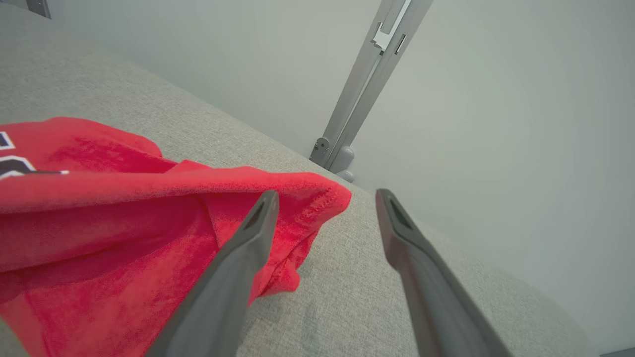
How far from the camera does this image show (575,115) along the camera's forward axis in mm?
382

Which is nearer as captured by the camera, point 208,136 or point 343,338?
point 343,338

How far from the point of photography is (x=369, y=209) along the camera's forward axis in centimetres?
26.7

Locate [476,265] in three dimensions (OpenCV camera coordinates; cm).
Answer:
(18.4, 10.1, 27.6)

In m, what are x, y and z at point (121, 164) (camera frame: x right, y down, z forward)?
(-0.124, -0.008, 0.154)

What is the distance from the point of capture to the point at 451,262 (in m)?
0.264

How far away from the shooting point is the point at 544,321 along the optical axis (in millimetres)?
249

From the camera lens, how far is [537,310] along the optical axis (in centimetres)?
25.7

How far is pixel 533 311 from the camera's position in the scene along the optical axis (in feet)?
0.834

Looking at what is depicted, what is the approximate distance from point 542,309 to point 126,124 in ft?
1.557

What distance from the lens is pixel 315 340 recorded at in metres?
0.155

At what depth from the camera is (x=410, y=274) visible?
0.243 feet

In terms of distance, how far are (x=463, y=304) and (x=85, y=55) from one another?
1.317 ft

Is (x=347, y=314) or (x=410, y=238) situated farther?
(x=347, y=314)

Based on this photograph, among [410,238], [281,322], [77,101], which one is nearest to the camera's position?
[410,238]

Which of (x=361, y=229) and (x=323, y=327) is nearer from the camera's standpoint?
(x=323, y=327)

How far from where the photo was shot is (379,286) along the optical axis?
0.200m

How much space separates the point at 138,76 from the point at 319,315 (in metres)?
0.313

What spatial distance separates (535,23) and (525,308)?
0.367 metres

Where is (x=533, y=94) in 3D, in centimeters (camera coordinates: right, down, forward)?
(34.8, -13.2, 37.8)

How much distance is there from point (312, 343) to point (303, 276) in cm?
4.3

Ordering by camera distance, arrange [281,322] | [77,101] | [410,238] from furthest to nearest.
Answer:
[77,101] > [281,322] > [410,238]
